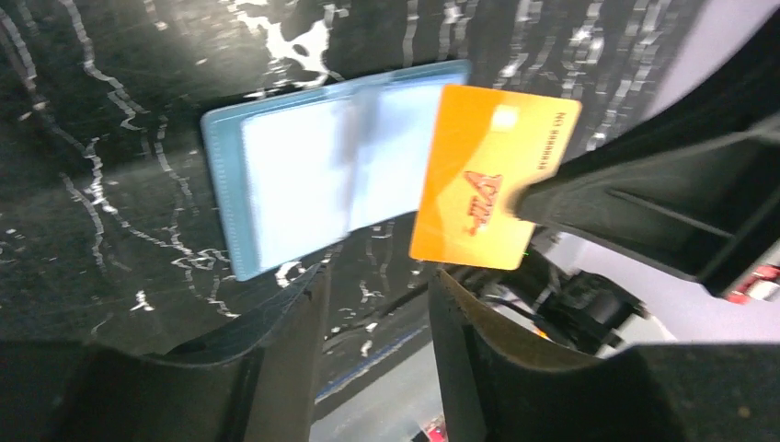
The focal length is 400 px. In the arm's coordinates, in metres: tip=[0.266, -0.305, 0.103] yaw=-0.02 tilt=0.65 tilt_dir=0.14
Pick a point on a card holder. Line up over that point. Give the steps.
Card holder: at (317, 151)
Spot straight below the gripper: (279, 168)
Gap right in the image ≈ 0.022 m
Gap up in the image ≈ 0.001 m
Image right, in the arm's axes = (cos(yaw), sin(yaw)) = (cos(-0.02), sin(-0.02)) = (1.000, -0.020)
Image up, in the arm's axes = (-sin(yaw), cos(yaw)) = (0.020, 1.000)
Move = gap right × image right + gap up × image up = 0.022 × (1.000, -0.020) + 0.001 × (0.020, 1.000) = (0.022, 0.001) m
Target = tip + move = (0.266, -0.305) + (0.022, 0.001) = (0.288, -0.304) m
Length of the move = √(0.022² + 0.001²) = 0.022 m
Already lined up (within 0.02 m)? 0.022 ≥ 0.02, so no
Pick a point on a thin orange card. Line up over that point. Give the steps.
Thin orange card: at (505, 129)
Spot straight below the gripper: (279, 168)
Gap right in the image ≈ 0.068 m
Gap up in the image ≈ 0.033 m
Image right, in the arm's axes = (cos(yaw), sin(yaw)) = (cos(-0.02), sin(-0.02)) = (1.000, -0.020)
Image up, in the arm's axes = (-sin(yaw), cos(yaw)) = (0.020, 1.000)
Move = gap right × image right + gap up × image up = 0.068 × (1.000, -0.020) + 0.033 × (0.020, 1.000) = (0.069, 0.032) m
Target = tip + move = (0.266, -0.305) + (0.069, 0.032) = (0.335, -0.273) m
Length of the move = √(0.069² + 0.032²) = 0.076 m
Already lined up (within 0.02 m)? 0.076 ≥ 0.02, so no
